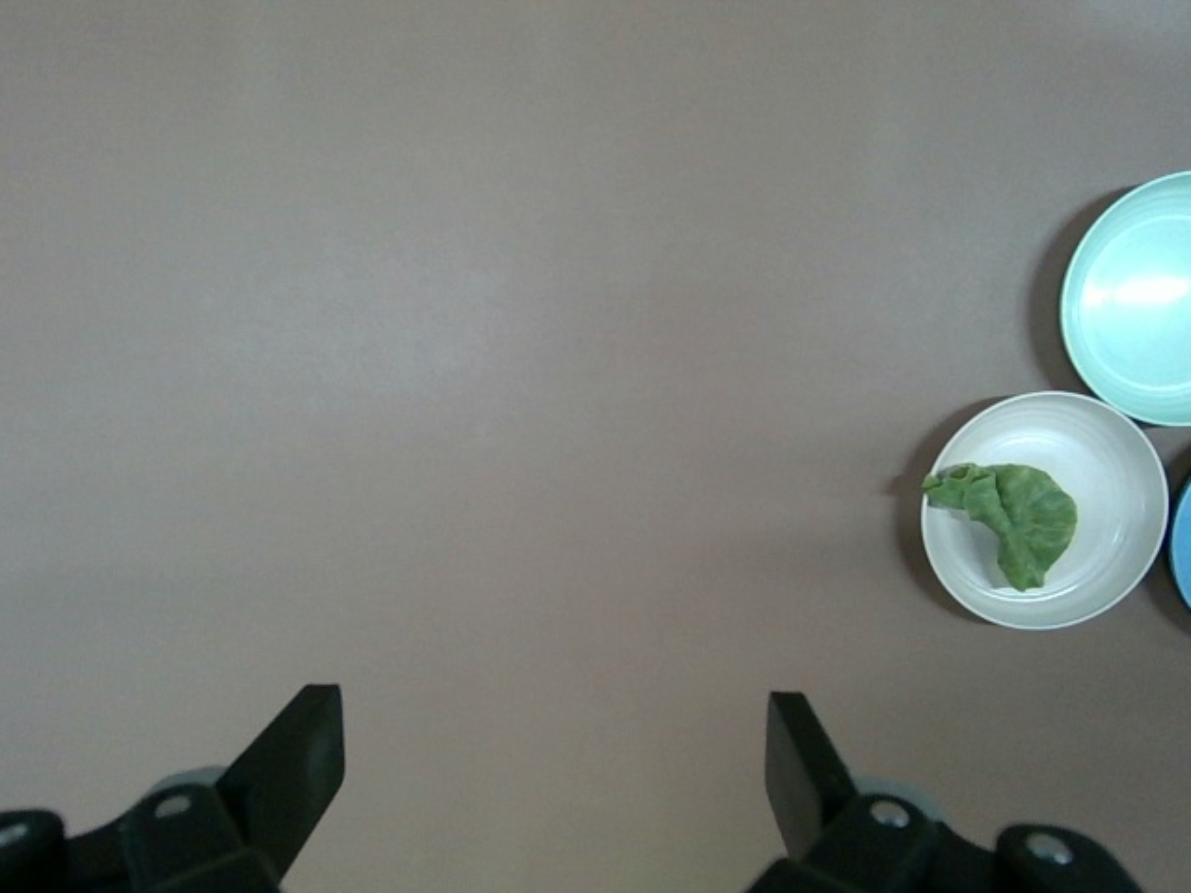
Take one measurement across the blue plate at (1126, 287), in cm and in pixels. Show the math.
Physical size ≈ 16.9 cm
Edges: (1125, 196), (1125, 412)
Size in pixels = 412 - 196 = 216 px
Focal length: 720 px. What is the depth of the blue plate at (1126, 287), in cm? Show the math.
Depth = focal length * physical size / size in pixels = 720 * 16.9 / 216 = 56.3 cm
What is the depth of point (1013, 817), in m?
0.640
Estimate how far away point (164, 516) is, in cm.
64.4
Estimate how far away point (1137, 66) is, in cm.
57.2
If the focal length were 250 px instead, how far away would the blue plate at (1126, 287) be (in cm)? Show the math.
Depth = focal length * physical size / size in pixels = 250 * 16.9 / 216 = 19.6 cm
